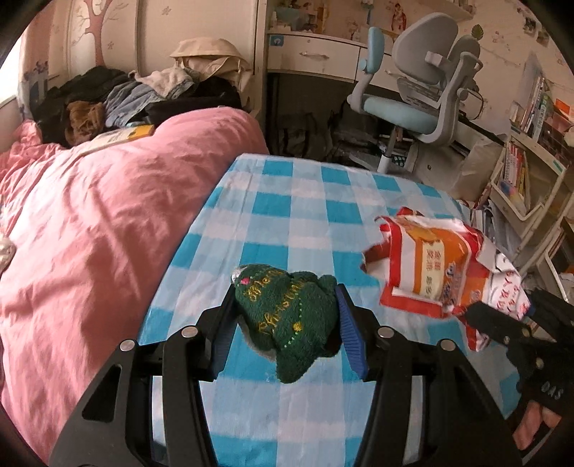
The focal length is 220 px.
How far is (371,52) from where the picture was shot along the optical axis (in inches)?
18.59

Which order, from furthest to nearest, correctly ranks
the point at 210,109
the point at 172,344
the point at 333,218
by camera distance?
the point at 210,109, the point at 333,218, the point at 172,344

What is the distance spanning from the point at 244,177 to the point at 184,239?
0.16 metres

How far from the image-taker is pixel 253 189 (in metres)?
0.35

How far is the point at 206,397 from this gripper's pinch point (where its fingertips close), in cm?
12.2

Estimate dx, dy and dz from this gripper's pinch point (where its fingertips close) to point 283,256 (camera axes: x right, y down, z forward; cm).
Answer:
(-0.2, -0.8, 13.2)

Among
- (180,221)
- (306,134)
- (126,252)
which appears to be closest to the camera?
(126,252)

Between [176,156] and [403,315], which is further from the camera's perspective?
[176,156]

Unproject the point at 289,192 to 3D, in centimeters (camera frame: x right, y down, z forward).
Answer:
(0.6, -6.8, 35.7)

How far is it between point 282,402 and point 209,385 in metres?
0.06

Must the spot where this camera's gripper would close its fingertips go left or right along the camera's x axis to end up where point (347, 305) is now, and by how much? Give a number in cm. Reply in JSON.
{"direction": "right", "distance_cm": 2.9}

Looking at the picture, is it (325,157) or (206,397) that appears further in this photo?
(325,157)

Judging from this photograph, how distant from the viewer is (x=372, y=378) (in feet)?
0.20

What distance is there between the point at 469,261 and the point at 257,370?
0.602 feet

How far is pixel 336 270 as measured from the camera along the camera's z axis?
255 mm

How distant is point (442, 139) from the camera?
1.782 ft

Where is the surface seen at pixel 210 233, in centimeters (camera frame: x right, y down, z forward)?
(-9.7, 0.0, 27.5)

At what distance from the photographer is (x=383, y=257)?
0.12 m

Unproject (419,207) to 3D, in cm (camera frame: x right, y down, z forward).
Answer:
(25.7, -5.1, 36.7)

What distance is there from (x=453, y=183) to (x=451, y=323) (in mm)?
785

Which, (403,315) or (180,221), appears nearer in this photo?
(403,315)

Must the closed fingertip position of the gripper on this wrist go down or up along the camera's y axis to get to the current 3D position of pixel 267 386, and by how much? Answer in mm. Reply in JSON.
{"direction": "down", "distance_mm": 94}

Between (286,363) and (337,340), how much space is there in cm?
2.8

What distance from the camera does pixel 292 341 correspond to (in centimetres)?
9.5

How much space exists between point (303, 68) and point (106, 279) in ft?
3.35

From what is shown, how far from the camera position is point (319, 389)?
15.5 centimetres

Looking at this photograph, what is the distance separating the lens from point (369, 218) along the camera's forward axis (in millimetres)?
330
